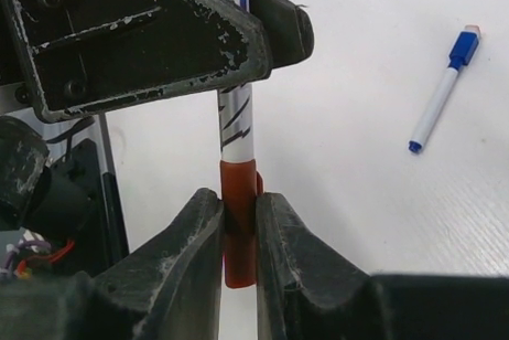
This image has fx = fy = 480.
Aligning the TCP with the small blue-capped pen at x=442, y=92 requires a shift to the right.
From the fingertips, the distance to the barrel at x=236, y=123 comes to 2.9 centimetres.
